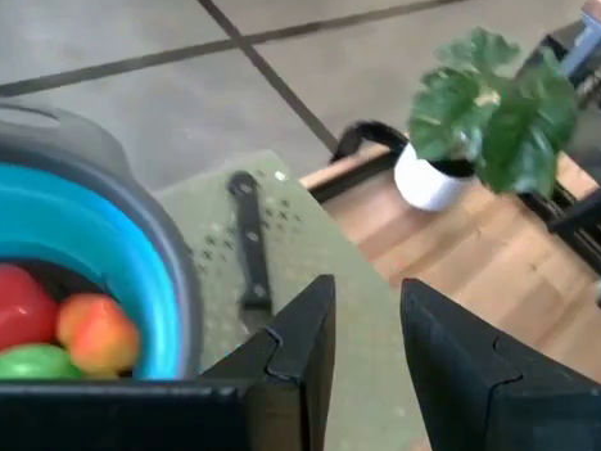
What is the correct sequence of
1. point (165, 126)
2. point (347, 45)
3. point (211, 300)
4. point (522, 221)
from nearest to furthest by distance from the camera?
point (211, 300) → point (522, 221) → point (165, 126) → point (347, 45)

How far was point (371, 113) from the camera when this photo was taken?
6.826 ft

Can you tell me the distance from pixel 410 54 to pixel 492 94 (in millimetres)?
2348

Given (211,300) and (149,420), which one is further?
(211,300)

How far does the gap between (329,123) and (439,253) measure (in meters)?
1.527

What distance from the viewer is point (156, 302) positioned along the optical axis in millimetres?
202

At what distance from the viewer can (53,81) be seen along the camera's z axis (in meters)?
1.733

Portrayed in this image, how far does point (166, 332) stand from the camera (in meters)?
0.192

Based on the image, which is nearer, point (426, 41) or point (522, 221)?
point (522, 221)

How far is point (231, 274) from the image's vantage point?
27.2cm

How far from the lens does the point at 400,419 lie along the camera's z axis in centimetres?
24.9

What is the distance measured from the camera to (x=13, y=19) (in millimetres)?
1878

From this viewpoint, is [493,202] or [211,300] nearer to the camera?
[211,300]

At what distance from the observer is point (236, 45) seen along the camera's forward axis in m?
2.148

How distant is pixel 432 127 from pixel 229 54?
1.904m

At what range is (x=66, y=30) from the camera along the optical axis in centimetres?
192.2

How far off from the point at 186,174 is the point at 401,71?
144.0 cm

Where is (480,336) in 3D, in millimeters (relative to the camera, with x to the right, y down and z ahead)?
(31, 19, 70)

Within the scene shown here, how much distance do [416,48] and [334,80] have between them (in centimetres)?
74.5

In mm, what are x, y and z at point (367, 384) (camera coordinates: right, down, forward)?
(42, 100, 256)

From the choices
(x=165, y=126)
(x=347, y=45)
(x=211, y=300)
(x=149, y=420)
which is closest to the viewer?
(x=149, y=420)

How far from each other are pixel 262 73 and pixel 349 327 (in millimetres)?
1979

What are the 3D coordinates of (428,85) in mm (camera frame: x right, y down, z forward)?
(136, -148, 431)
